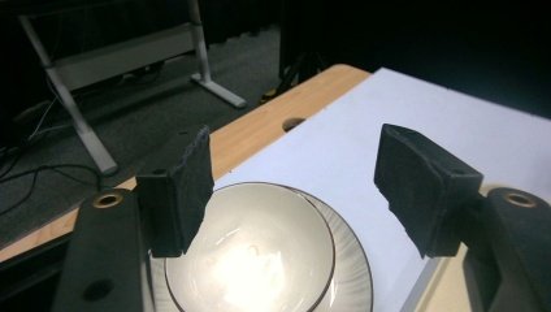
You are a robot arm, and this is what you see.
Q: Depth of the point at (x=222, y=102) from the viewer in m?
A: around 1.76 meters
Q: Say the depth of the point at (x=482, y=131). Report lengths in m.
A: around 0.41 meters
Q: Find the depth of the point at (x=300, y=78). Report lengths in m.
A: around 1.41 meters
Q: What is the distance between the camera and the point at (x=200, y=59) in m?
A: around 1.73 meters
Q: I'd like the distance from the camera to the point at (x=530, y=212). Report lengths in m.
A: around 0.06 meters
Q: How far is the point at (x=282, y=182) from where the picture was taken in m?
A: around 0.33 meters
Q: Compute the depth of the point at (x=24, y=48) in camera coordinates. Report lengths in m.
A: around 1.25 meters
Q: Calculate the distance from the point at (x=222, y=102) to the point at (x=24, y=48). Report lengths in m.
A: around 0.95 meters
